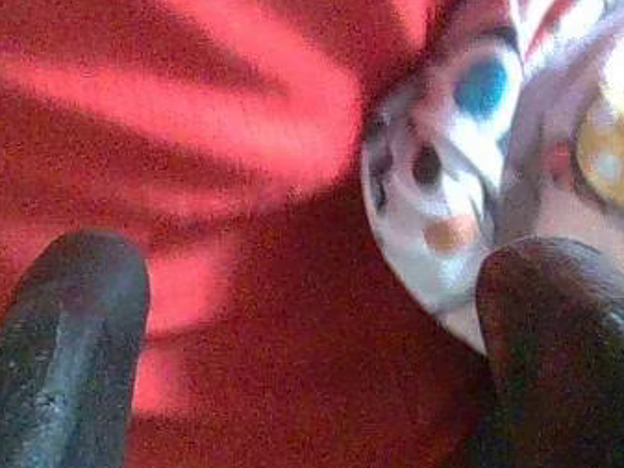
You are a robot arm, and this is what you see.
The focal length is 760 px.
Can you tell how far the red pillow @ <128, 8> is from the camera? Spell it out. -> One hundred ninety-two millimetres
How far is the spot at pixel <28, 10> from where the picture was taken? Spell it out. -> One hundred seventy-four millimetres
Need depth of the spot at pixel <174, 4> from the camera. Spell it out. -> Two hundred three millimetres
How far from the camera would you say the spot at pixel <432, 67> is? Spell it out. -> Three hundred seventy-seven millimetres
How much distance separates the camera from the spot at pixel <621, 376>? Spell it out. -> Seventy-one millimetres
